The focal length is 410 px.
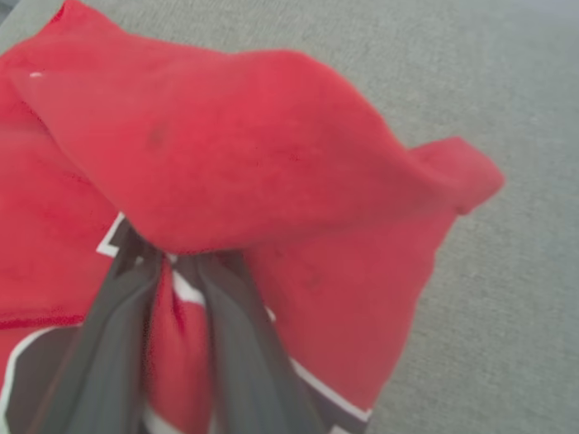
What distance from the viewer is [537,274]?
0.690 feet

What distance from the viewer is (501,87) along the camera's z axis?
25.4 cm

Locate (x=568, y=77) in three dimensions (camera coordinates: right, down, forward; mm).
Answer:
(164, -84, 273)

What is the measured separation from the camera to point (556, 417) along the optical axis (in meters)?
0.19

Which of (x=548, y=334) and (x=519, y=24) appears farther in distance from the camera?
(x=519, y=24)

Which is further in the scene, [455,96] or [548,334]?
[455,96]

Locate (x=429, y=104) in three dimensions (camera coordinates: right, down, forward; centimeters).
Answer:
(7.3, -6.1, 23.6)

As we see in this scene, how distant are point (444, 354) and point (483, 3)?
23.0 cm

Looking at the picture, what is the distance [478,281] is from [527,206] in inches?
2.00

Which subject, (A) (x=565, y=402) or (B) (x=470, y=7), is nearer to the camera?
(A) (x=565, y=402)

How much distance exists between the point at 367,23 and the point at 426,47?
0.120ft

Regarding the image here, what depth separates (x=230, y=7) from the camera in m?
0.23

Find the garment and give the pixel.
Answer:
(244, 143)

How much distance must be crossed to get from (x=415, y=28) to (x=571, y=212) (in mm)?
131

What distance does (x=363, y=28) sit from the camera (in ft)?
0.82

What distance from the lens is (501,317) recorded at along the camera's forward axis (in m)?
0.20

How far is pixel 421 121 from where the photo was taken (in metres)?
0.23

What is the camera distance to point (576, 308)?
8.22 inches
